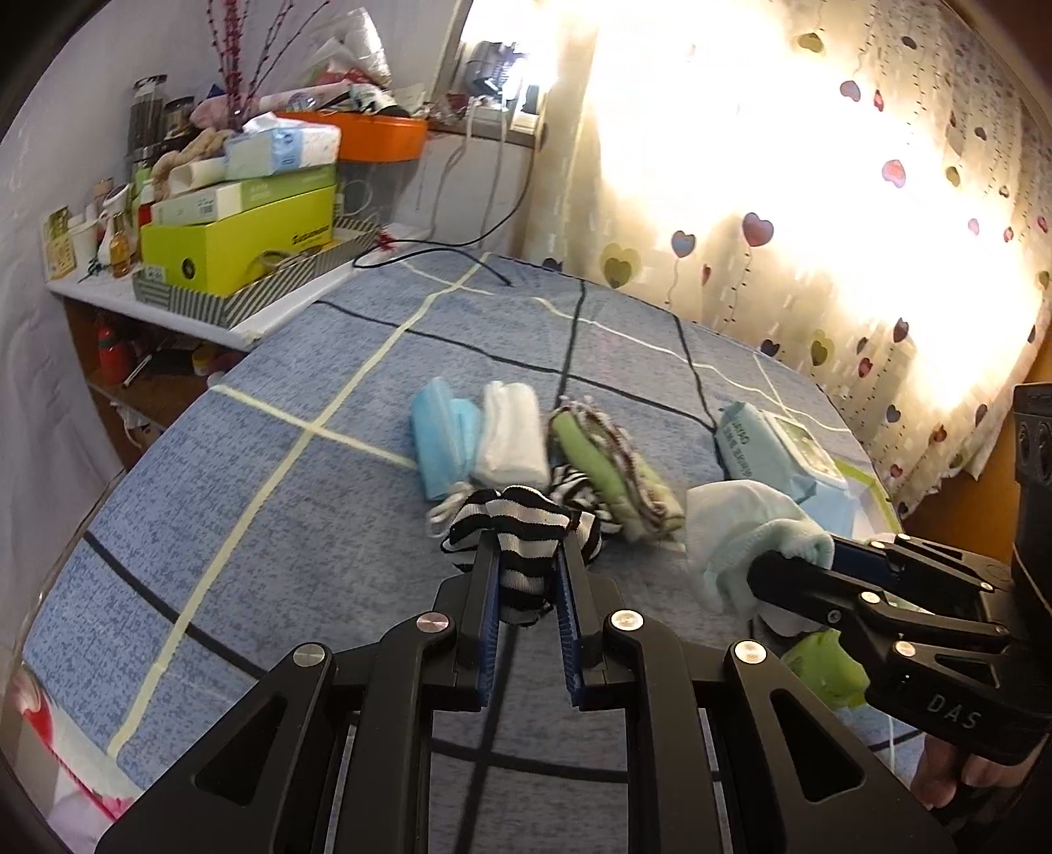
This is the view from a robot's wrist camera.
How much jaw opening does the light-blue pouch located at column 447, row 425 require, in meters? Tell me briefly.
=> Something like 0.043 m.
